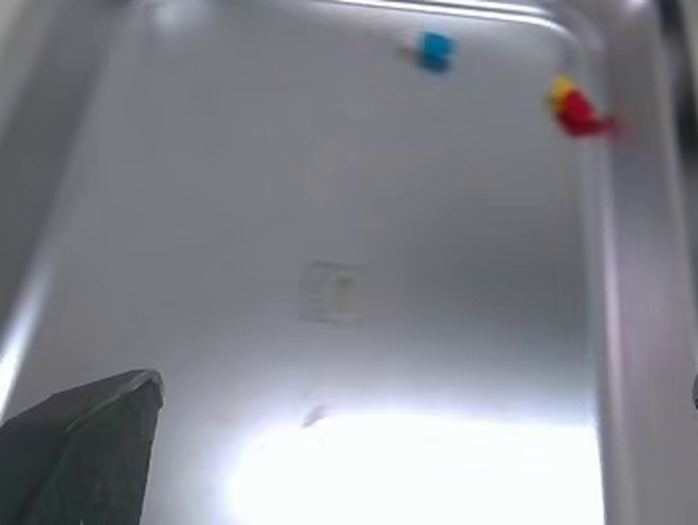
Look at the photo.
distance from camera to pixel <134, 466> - 0.09 m.
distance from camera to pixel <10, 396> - 0.21 m.
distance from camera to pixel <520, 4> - 0.31 m.
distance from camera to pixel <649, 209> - 0.23 m.
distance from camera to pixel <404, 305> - 0.23 m.
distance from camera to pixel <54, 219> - 0.25 m.
